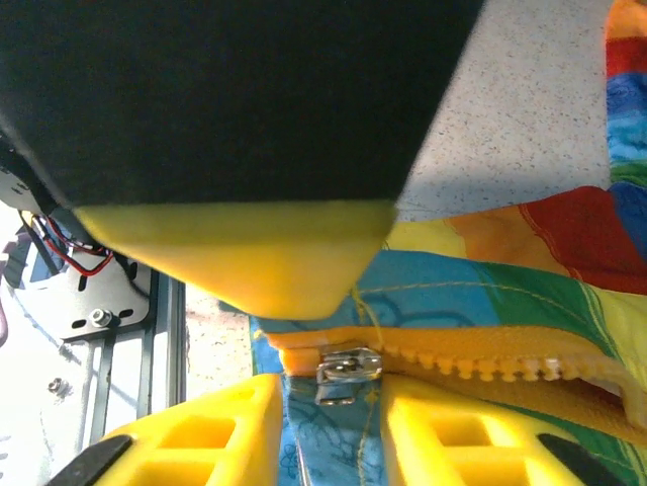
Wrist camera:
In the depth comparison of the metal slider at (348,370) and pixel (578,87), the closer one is the metal slider at (348,370).
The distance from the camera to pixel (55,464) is 9.4 inches.
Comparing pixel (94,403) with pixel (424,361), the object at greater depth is pixel (94,403).
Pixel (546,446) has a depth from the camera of 2.3 inches.
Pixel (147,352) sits 10.7 inches from the camera.
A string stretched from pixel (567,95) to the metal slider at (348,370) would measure 15.3 inches.
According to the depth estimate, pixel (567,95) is 14.0 inches from the camera.
